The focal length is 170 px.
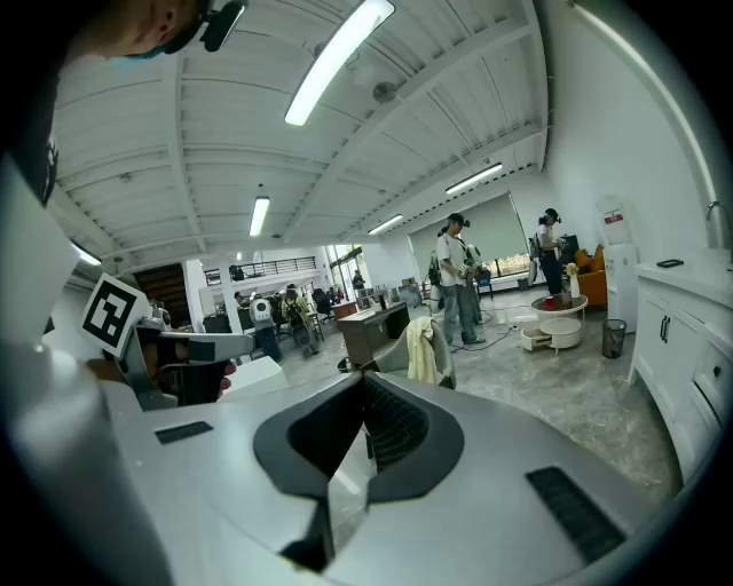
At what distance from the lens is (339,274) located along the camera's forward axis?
5.26m

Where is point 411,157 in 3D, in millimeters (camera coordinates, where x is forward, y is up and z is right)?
(2299, 2102, 692)

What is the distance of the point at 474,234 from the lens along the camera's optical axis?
416.1 cm

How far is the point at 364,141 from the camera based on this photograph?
1583 millimetres

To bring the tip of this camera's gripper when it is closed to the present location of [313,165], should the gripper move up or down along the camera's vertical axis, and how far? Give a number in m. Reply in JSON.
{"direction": "up", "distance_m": 1.760}

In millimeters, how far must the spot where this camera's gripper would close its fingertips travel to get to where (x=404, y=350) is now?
962

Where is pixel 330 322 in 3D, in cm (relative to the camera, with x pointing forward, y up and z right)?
(499.1, -94.0, -110.3)

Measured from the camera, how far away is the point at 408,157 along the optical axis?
7.482 feet

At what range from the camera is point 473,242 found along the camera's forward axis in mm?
4244

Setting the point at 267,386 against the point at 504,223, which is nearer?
the point at 267,386

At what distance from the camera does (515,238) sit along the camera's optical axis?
3.46 metres

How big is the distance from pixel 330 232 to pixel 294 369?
3644 mm

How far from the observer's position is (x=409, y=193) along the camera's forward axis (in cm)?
331.8

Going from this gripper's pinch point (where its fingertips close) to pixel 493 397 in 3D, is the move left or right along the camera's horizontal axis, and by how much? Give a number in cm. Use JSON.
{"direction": "right", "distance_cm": 95.6}

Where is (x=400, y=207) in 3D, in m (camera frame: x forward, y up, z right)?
(4.207, 2.148, 0.840)

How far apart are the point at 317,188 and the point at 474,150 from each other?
2.68 m

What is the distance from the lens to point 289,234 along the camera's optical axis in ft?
11.76

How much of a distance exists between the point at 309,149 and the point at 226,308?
346.3 cm

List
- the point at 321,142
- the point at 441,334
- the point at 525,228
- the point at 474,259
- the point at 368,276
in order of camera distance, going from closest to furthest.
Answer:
1. the point at 441,334
2. the point at 321,142
3. the point at 474,259
4. the point at 525,228
5. the point at 368,276

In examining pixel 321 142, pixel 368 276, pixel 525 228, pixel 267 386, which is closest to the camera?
pixel 267 386

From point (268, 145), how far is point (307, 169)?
0.66 metres

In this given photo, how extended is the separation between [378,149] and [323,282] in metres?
4.00

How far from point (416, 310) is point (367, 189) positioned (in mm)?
3362

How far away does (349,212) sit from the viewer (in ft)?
12.60

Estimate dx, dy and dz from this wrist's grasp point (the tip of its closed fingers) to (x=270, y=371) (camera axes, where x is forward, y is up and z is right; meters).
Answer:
(1.206, -0.653, -0.836)

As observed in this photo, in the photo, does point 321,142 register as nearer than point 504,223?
Yes
